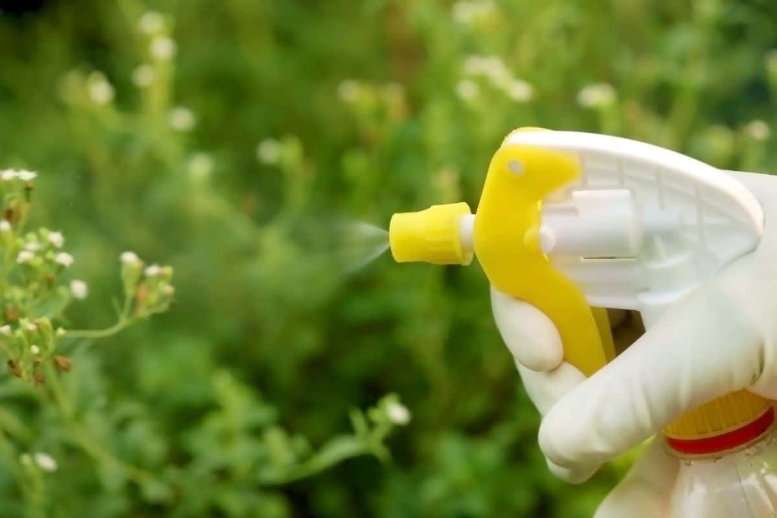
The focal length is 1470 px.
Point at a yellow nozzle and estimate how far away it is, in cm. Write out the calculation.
Position in the image: (430, 236)
Edge pixels: (388, 237), (461, 234)
Size in pixels = √((461 − 388)² + (237 − 234)²) = 73 px
Real size ≈ 2.1 cm
Depth = focal length × real size ÷ size in pixels = 1470 × 2.1 ÷ 73 = 42.3 cm
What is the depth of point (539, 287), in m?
0.414
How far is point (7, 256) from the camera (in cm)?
47.0
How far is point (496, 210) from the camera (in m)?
0.409
